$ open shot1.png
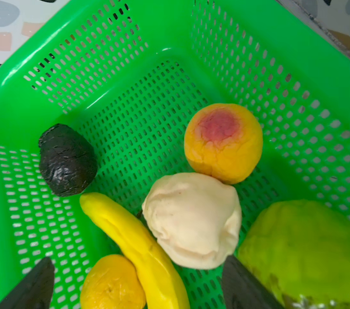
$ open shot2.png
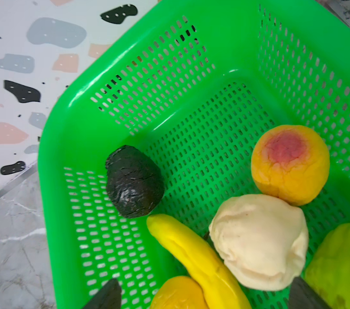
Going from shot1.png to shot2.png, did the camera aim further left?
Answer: Yes
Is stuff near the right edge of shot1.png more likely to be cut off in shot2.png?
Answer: Yes
